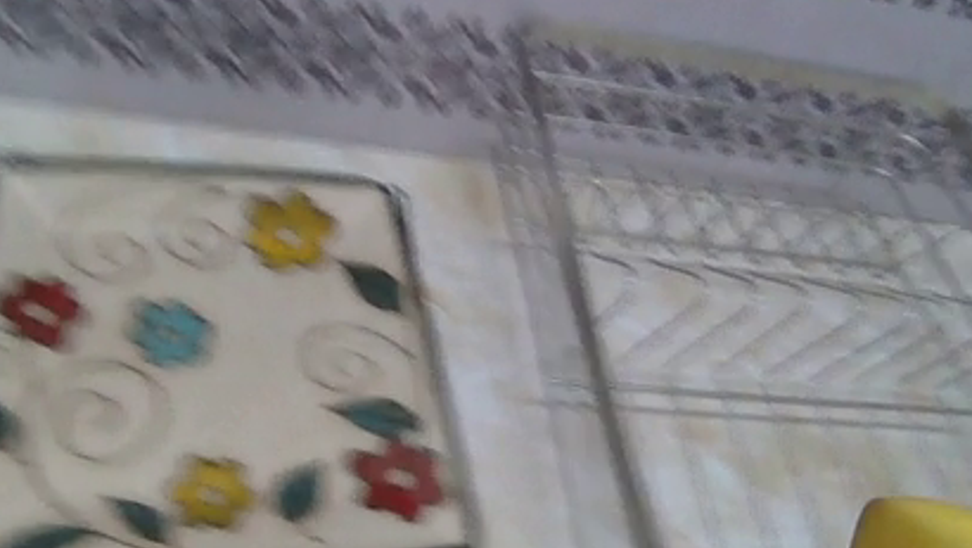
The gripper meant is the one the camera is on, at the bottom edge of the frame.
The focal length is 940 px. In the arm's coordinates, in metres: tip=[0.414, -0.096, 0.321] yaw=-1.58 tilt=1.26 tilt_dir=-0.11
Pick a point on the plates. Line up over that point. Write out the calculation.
Plates: at (197, 406)
Where the gripper would land: below the picture
Error right in the picture ≈ -0.001 m
Error up in the picture ≈ 0.183 m
Picture right, in the arm's axes = (cos(yaw), sin(yaw)) = (cos(-1.58), sin(-1.58)) = (-0.009, -1.000)
Picture up, in the arm's axes = (-sin(yaw), cos(yaw)) = (1.000, -0.009)
Move = error right × picture right + error up × picture up = -0.001 × (-0.009, -1.000) + 0.183 × (1.000, -0.009) = (0.183, -0.001) m
Target = tip + move = (0.414, -0.096) + (0.183, -0.001) = (0.597, -0.097) m
Distance to move = √(0.183² + (-0.001)²) = 0.183 m
Lined up before the move (within 0.02 m)? 0.183 ≥ 0.02, so no
